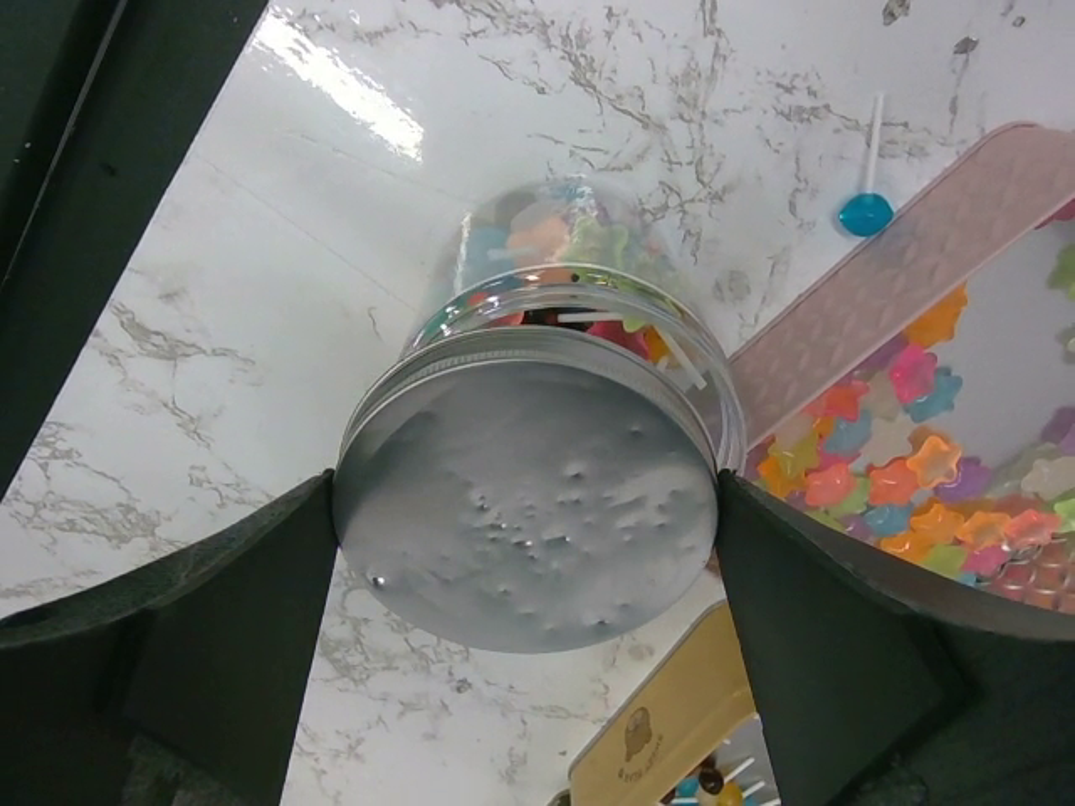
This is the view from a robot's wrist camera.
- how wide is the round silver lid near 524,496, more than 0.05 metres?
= Yes.
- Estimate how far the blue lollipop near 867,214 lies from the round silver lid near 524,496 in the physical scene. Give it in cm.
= 15.2
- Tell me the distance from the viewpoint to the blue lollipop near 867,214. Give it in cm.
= 20.9
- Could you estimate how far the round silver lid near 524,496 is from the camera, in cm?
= 13.9
